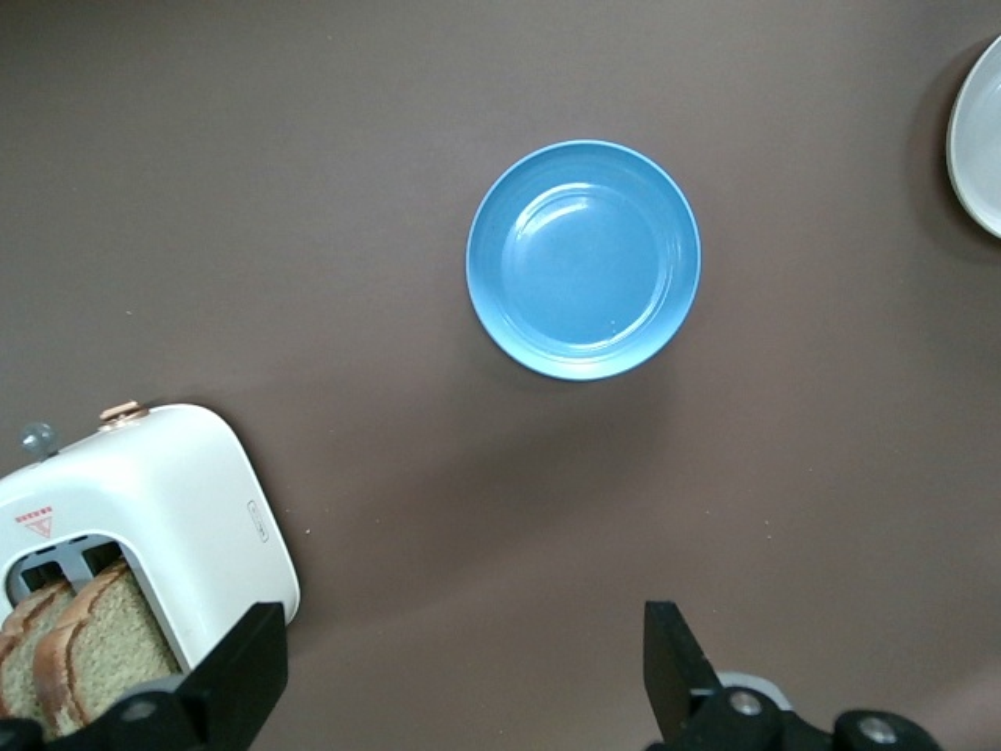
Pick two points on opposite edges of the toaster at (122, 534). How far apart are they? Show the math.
Physical size ≈ 17.1 cm
Edges: (81, 440), (181, 666)
Apparent size = √((181 − 81)² + (666 − 440)²) = 247 px
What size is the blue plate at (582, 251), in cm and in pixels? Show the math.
Physical size ≈ 19.7 cm
Edges: (583, 141), (583, 379)
Apparent size = 379 − 141 = 238 px
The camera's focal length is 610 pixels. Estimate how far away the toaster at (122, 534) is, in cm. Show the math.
Distance from the camera = focal length × physical size / apparent size = 610 × 17.1 / 247 = 42.2 cm
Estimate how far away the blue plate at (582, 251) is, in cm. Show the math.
Distance from the camera = focal length × physical size / apparent size = 610 × 19.7 / 238 = 50.5 cm
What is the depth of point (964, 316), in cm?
55.9
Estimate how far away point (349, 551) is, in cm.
57.1
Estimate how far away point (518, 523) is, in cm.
57.5
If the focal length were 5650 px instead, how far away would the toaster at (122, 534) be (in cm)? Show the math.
Distance from the camera = focal length × physical size / apparent size = 5650 × 17.1 / 247 = 391.2 cm
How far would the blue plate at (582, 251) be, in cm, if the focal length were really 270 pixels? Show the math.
Distance from the camera = focal length × physical size / apparent size = 270 × 19.7 / 238 = 22.3 cm
